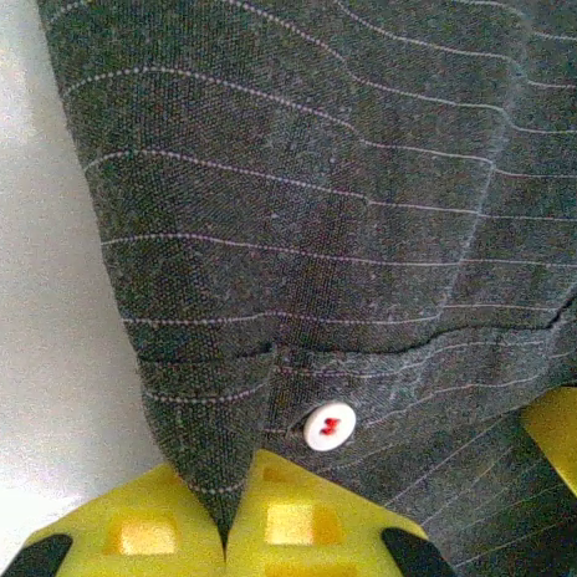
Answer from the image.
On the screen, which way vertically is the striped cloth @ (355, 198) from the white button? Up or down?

up

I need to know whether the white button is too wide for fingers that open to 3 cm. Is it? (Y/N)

N

